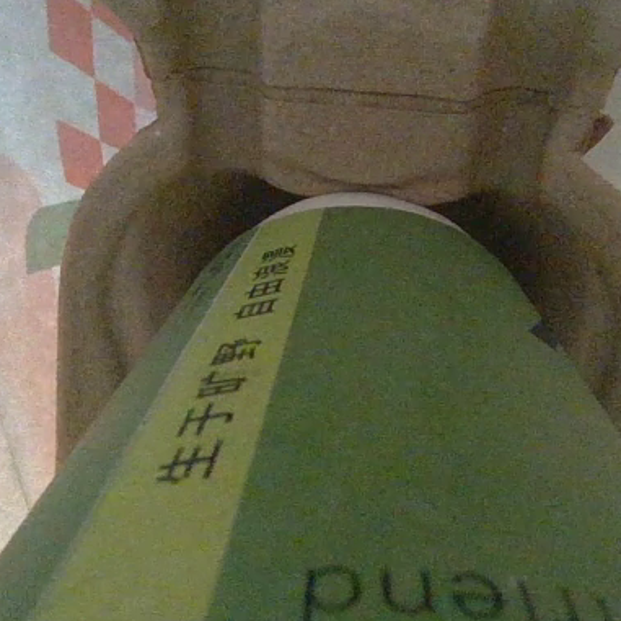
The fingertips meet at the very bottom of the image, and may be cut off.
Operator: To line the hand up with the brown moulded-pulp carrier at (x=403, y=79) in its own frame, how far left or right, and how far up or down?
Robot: Right: 0.3 inches and up: 2.6 inches
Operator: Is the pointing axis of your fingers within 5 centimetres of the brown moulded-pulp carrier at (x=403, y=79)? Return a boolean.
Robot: False
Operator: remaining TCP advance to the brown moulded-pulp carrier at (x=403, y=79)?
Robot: Approx. 2.2 inches
